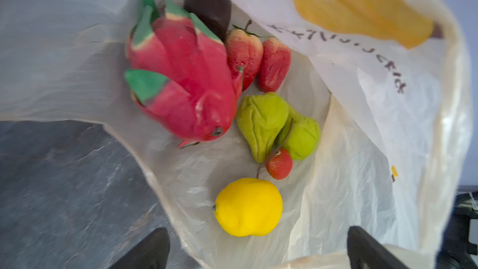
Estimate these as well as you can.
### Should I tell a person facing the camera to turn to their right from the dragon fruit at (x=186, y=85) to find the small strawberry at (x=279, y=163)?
no

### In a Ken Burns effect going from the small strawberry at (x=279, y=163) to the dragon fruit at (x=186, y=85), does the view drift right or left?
left

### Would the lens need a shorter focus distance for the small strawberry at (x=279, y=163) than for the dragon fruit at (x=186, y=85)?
no

